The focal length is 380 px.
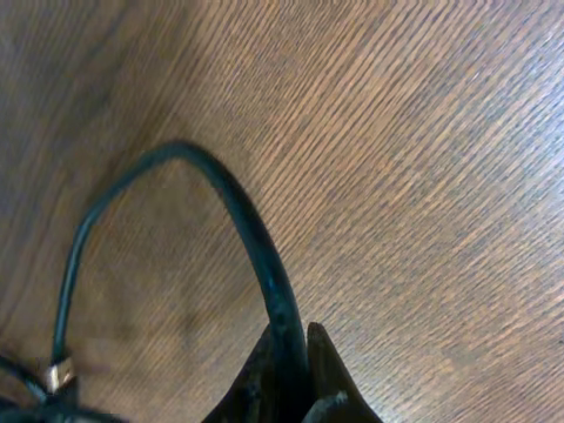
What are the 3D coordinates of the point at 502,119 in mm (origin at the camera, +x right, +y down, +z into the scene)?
(71, -30, 119)

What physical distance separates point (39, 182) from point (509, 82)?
0.203 metres

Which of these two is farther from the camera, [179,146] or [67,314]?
[67,314]

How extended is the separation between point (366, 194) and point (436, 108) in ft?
0.124

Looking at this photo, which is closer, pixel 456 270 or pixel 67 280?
pixel 456 270

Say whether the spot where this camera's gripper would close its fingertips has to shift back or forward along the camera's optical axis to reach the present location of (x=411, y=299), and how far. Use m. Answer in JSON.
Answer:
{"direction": "forward", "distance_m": 0.051}

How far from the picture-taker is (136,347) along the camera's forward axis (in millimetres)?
200

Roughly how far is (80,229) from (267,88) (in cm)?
11.6

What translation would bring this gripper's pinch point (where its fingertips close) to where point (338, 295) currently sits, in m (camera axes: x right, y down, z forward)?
(0.020, 0.000, 0.060)

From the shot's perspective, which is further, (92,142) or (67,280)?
(67,280)

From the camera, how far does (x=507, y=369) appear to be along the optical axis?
0.143 m

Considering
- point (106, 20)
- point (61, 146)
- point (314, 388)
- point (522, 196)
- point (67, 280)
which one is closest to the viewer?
point (314, 388)

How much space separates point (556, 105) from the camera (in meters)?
0.113

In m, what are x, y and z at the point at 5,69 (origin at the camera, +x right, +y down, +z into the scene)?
(-0.124, -0.064, 0.174)

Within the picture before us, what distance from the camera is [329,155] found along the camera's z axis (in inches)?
5.50

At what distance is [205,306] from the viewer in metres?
0.178

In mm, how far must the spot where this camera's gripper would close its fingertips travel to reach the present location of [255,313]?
78

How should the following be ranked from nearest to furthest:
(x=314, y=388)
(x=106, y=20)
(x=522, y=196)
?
1. (x=314, y=388)
2. (x=522, y=196)
3. (x=106, y=20)

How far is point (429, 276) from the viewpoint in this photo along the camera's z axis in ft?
0.464

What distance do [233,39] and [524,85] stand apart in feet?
0.323

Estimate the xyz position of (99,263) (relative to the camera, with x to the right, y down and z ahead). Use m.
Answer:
(-0.090, 0.026, 0.190)

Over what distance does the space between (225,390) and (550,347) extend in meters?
0.143

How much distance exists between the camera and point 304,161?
0.143 metres

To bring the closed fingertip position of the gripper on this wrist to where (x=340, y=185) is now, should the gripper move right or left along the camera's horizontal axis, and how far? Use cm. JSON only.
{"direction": "right", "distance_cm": 1.9}

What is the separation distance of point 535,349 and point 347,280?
0.073 meters

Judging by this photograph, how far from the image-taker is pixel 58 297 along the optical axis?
0.680ft

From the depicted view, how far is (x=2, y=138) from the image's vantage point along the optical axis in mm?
186
